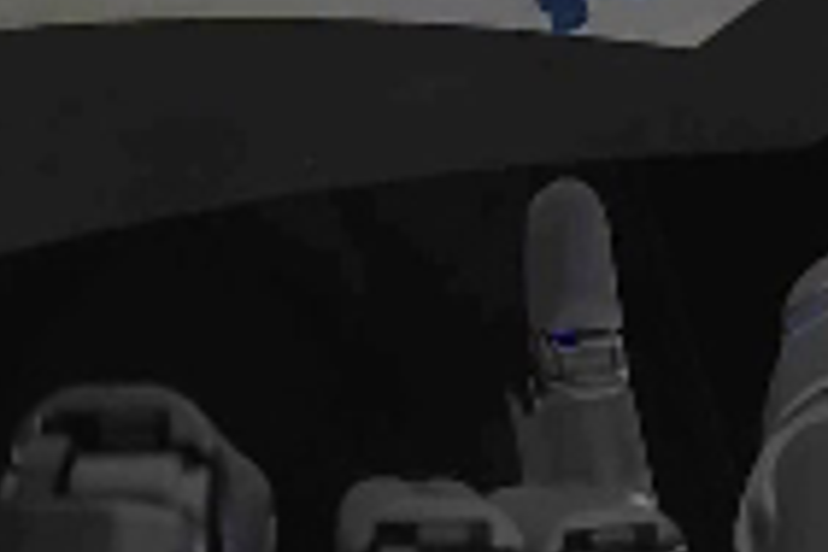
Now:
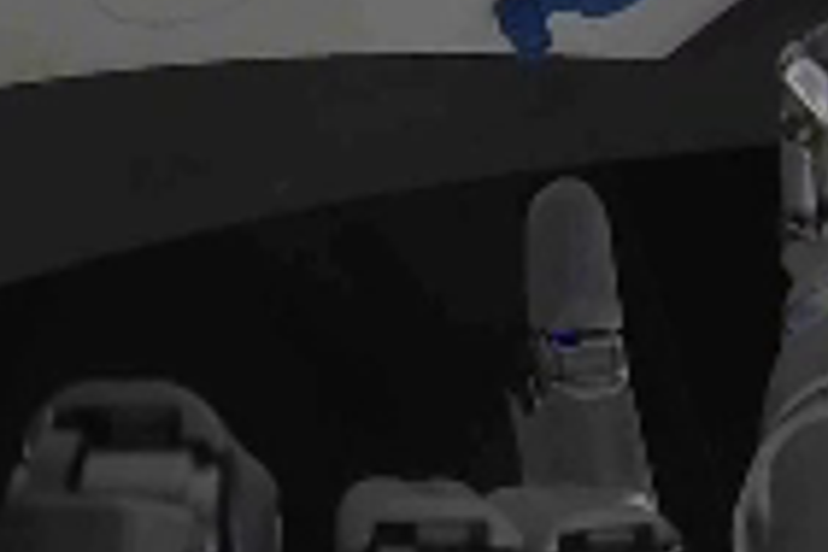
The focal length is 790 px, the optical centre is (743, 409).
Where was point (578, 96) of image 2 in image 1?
[611, 80]
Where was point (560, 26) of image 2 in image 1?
[597, 1]
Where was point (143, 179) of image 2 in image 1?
[170, 141]
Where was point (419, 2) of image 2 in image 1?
out of view
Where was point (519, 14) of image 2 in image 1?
out of view
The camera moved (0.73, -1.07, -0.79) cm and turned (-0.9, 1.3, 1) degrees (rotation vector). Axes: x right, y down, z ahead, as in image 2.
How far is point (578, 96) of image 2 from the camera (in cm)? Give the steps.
In image 1: (611, 80)
Lens distortion: too large to triangulate
Depth ≈ 45.4 cm
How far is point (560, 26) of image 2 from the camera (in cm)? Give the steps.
In image 1: (597, 1)
Lens distortion: too large to triangulate
Depth ≈ 34.5 cm
